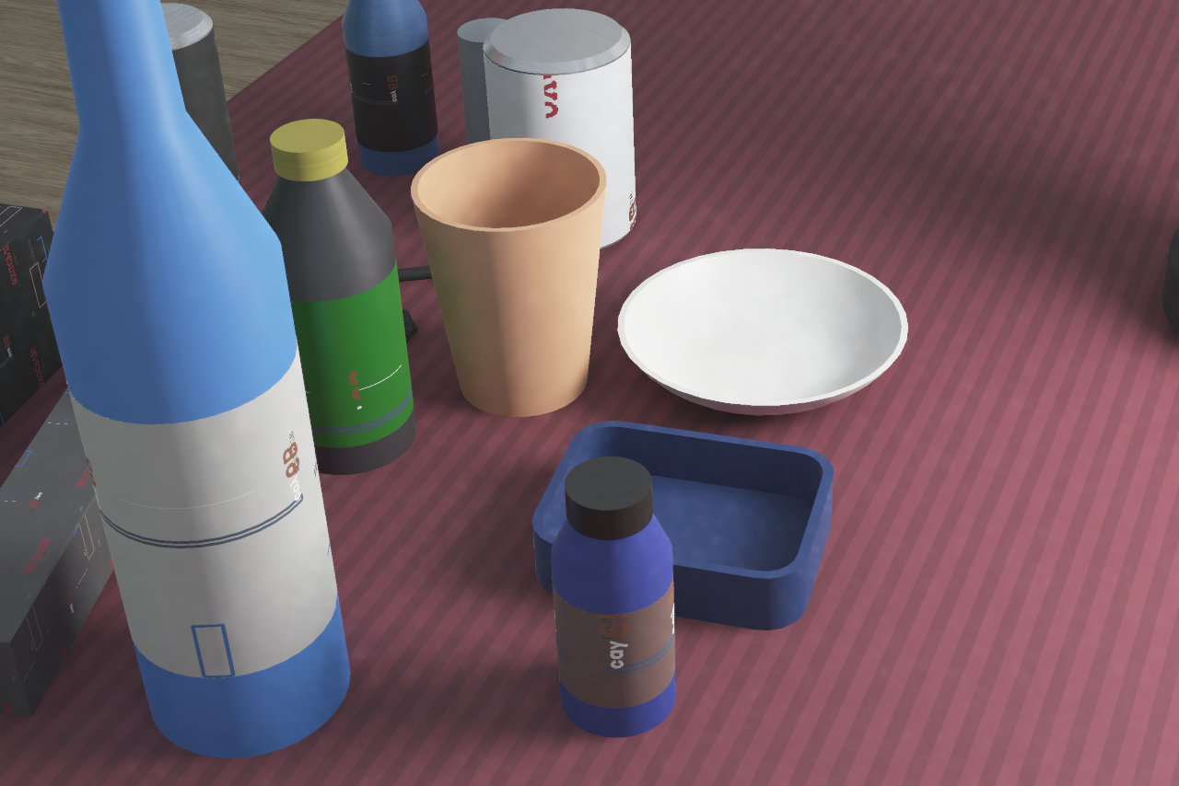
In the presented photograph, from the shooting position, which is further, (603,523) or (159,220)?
(603,523)

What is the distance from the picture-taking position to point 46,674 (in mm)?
682

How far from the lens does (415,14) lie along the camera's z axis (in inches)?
38.39

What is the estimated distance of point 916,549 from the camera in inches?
28.76

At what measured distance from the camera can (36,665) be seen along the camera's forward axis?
67.3 centimetres

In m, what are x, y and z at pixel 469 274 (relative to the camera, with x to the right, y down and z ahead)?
(-0.052, -0.051, 0.768)

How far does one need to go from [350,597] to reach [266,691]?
0.293ft

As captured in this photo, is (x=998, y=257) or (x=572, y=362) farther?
(x=998, y=257)

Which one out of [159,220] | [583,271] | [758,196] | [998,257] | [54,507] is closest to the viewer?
[159,220]

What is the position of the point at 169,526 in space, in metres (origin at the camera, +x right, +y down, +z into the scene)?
(-0.138, 0.044, 0.590)

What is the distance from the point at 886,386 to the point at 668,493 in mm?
130

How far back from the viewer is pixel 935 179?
98.6 centimetres

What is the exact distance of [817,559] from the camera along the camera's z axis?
71.6 cm

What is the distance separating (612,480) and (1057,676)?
191mm

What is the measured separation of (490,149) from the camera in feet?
2.678

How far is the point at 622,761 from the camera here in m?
0.642

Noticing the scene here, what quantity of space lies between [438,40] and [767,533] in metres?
0.545

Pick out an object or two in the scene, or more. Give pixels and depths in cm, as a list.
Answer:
- bowl [763, 330]: 86.1 cm
- bottle [613, 601]: 61.4 cm
